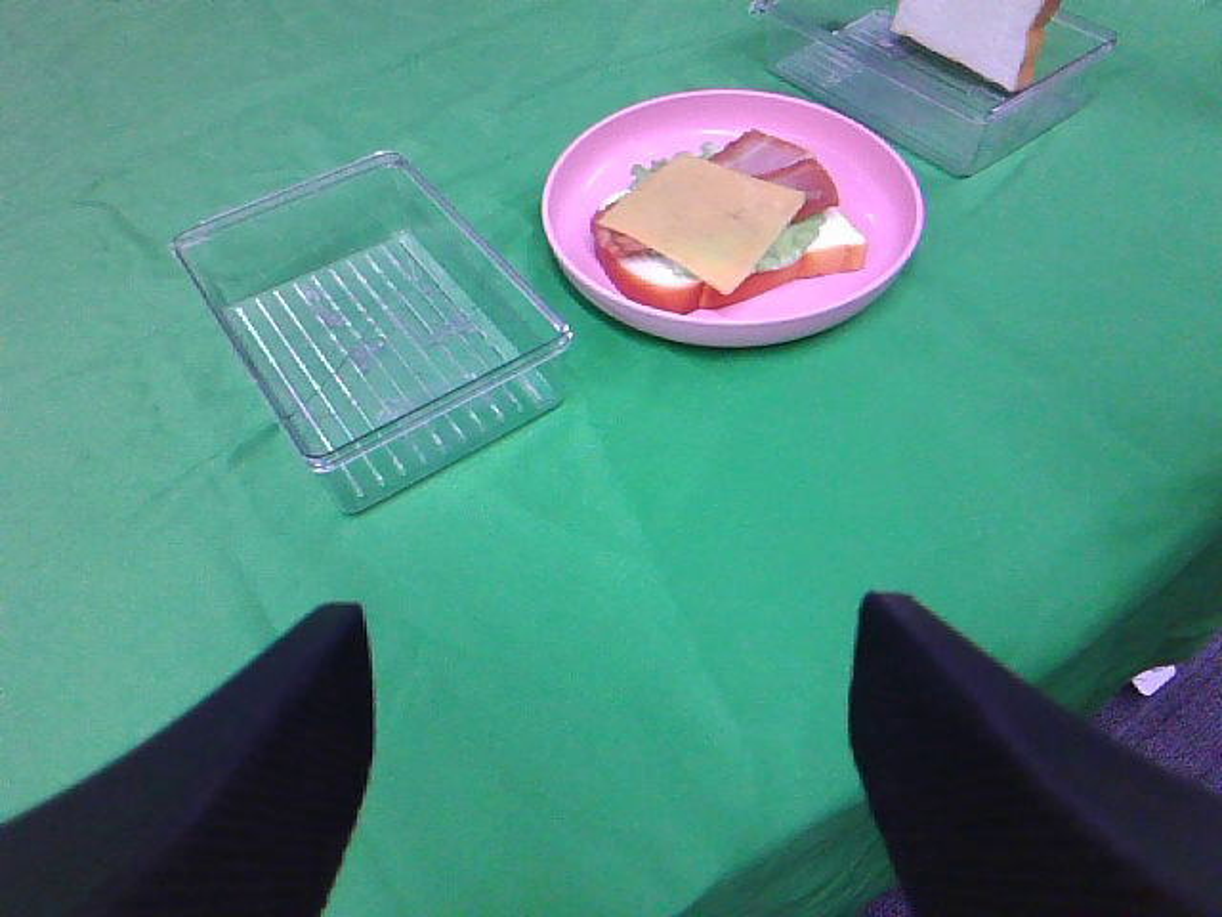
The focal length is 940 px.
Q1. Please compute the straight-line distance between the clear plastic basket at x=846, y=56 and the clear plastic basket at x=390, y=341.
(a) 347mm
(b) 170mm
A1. (a) 347mm

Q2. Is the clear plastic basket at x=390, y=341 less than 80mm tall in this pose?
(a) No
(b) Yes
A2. (b) Yes

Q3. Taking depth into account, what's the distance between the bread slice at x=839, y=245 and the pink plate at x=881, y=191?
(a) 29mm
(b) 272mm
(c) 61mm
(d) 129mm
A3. (c) 61mm

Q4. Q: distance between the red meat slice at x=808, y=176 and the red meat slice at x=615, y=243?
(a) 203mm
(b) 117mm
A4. (b) 117mm

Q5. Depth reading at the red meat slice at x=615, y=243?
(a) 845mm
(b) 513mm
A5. (b) 513mm

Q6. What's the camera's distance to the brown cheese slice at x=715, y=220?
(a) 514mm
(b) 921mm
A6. (a) 514mm

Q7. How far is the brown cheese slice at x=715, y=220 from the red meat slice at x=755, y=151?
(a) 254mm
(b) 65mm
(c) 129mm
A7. (b) 65mm

